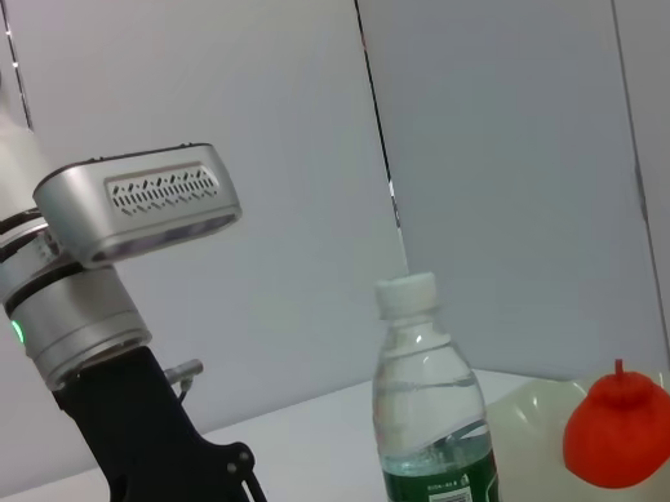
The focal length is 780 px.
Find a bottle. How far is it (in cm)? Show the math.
Location: (433, 439)
Edges: (376, 435), (486, 414)
Size in pixels = √((486 − 376)² + (435 − 414)²) = 112 px
Physical size ≈ 5.7 cm
Distance from the camera = focal length × physical size ÷ size in pixels = 780 × 5.7 ÷ 112 = 39.7 cm
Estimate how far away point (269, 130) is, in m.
0.935
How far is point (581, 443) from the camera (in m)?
0.512
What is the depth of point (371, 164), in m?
1.003
